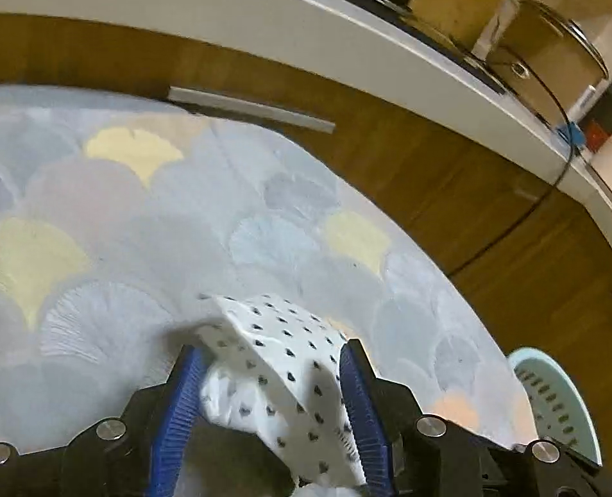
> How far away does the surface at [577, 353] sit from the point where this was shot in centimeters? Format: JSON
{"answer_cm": 69}
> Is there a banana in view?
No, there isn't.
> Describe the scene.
A gripper with blue-padded fingers is at a white cloth with small dark hearts, on a grey surface with a fan-shaped pattern. Behind it are wooden drawers or cabinets under a pale countertop with a pot on it. Part of a pale green basket with slots shows at the lower right.
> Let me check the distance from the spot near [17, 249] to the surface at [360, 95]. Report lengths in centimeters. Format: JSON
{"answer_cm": 28}
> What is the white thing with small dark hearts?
A piece of cloth.
